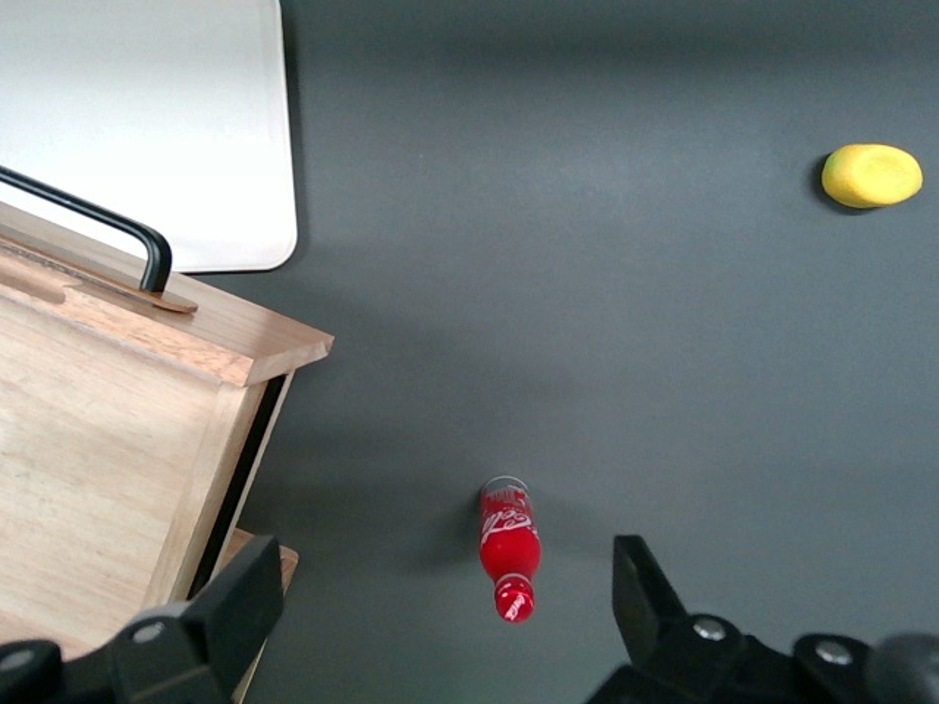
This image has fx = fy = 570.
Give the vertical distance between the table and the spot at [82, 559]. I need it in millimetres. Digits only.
216
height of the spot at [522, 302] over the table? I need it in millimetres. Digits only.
0
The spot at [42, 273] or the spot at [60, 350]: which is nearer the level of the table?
spot at [60, 350]
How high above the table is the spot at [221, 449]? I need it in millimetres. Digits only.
285
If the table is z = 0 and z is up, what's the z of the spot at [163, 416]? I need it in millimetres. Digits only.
215
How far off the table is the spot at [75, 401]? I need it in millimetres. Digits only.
214
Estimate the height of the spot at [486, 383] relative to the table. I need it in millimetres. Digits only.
0
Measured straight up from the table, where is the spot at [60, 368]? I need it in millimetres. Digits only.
215
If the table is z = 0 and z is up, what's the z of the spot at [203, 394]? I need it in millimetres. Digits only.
216
